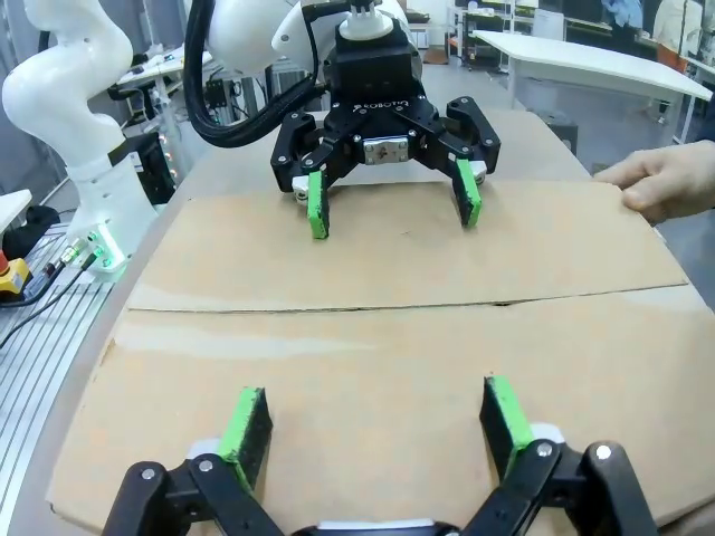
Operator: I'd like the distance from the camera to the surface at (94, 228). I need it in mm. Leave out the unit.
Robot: 569
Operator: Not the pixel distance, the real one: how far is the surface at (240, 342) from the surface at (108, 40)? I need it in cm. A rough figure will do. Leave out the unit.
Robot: 59
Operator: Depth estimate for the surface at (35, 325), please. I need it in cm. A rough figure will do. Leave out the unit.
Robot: 53
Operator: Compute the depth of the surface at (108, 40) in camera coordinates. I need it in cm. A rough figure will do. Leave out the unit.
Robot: 46
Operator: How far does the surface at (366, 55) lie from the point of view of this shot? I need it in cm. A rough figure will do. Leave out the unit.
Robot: 26
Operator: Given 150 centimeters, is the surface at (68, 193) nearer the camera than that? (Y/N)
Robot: N.
